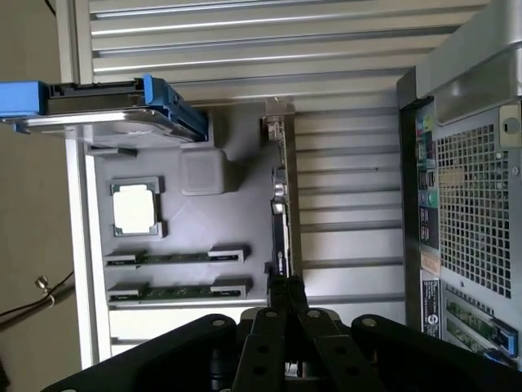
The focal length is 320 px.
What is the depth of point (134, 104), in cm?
18.9
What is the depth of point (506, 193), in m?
0.195
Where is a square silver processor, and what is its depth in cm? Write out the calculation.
Location: (134, 195)
Opposite edges: (135, 178), (138, 235)
Size in pixels = sqrt((138 - 135)^2 + (235 - 178)^2) = 57 px
True size ≈ 5.9 cm
Distance = focal length * true size / size in pixels = 320 * 5.9 / 57 = 33.1 cm
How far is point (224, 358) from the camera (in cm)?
10.2
